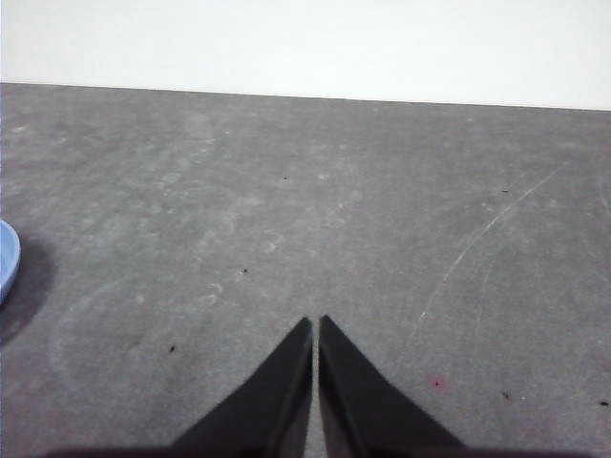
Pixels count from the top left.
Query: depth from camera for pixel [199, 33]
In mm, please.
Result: 661 mm
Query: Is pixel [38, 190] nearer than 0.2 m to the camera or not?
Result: nope
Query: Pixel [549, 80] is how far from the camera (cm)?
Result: 64.3 cm
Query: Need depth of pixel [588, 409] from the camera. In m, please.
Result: 0.234 m
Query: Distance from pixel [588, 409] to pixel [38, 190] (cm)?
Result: 48.6 cm
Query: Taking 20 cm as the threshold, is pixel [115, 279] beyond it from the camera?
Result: yep
